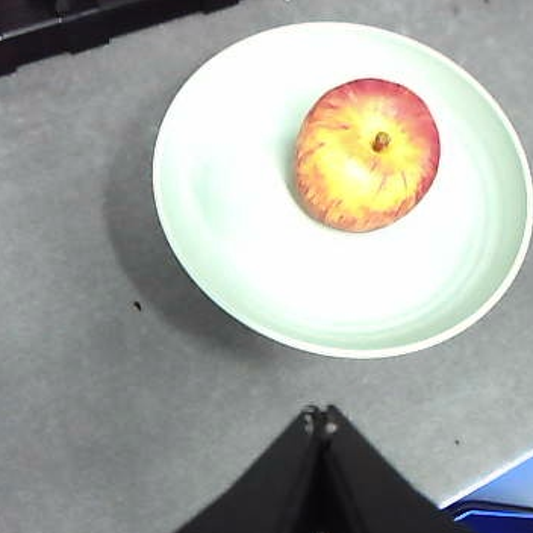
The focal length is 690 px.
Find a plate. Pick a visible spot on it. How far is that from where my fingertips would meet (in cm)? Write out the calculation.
Where the fingertips would meet: pixel (325, 455), depth ≈ 12.3 cm
Plate: pixel (391, 289), depth ≈ 35.8 cm
Ahead = object depth - fingertip depth = 35.8 - 12.3 = 23.5 cm
Right of the fingertips ≈ 3.6 cm
Down from the fingertips ≈ -3.0 cm
Distance = √(ahead² + right² + down²) = √(23.5² + 3.6² + (-3.0)²) = 24.0 cm
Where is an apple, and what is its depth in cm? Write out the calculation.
Pixel: (367, 144)
Edge pixels: (367, 79), (367, 230)
Span in pixels = 230 - 79 = 151 px
Physical span ≈ 7.5 cm
Distance from the camera = focal length × physical span / span in pixels = 690 × 7.5 / 151 = 34.3 cm
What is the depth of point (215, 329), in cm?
34.4
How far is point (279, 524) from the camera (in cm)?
8.7
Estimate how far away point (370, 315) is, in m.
0.350
